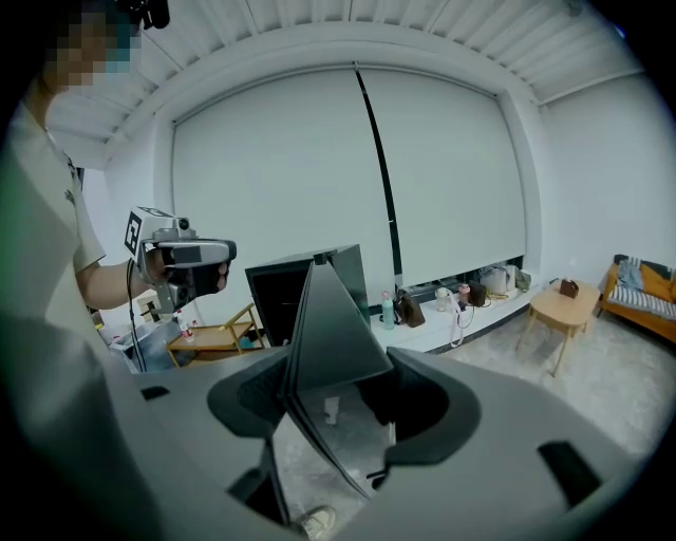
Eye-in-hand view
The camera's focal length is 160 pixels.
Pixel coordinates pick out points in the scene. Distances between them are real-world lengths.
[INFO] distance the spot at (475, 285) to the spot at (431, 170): 1.008 meters
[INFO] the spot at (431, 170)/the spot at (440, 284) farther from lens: the spot at (440, 284)
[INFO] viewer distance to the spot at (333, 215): 1.100 meters
